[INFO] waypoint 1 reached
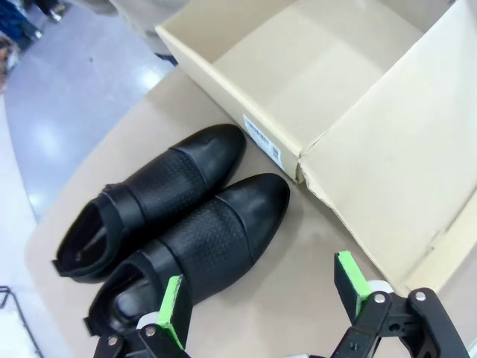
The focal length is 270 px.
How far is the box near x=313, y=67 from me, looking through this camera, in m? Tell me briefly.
Close to 0.341 metres.
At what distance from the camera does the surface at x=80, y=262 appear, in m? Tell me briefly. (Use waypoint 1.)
Close to 0.262 metres.
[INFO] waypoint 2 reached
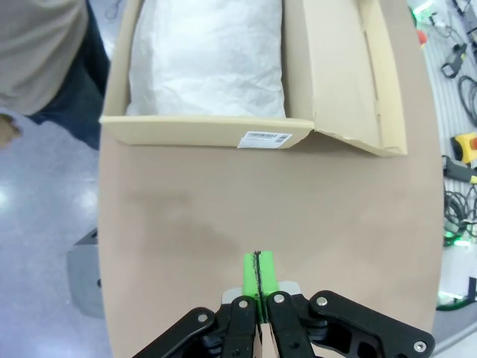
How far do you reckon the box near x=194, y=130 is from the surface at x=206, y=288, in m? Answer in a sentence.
It comes to 0.216 metres.
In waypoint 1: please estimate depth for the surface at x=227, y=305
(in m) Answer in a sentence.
The depth is 0.314 metres.
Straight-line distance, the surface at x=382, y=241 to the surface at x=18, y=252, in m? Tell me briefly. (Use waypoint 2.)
About 1.605 metres, straight-line.
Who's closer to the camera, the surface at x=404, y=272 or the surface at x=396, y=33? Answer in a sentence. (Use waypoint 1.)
The surface at x=404, y=272 is in front.
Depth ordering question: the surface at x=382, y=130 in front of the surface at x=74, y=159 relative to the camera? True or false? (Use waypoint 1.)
true
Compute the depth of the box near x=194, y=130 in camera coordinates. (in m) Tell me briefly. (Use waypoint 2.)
Close to 0.279 metres.
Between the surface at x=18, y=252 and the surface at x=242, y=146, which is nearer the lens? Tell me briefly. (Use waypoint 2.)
Looks like the surface at x=242, y=146.
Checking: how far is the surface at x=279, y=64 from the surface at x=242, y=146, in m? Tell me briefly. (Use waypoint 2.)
Estimated: 0.119 metres.
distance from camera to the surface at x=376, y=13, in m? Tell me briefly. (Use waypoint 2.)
Roughly 0.396 metres.
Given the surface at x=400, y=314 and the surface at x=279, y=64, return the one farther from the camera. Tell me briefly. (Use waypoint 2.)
the surface at x=400, y=314
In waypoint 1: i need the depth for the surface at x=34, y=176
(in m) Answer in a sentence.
The camera is 1.627 metres from the surface at x=34, y=176.
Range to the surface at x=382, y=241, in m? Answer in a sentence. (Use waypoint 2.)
The surface at x=382, y=241 sits about 0.403 metres away.
